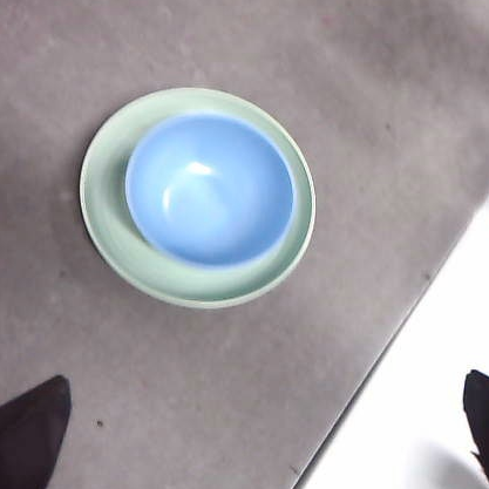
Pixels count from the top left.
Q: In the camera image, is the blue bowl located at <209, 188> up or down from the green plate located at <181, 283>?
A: up
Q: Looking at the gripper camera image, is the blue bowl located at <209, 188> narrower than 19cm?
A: yes
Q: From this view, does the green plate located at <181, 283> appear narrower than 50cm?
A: yes
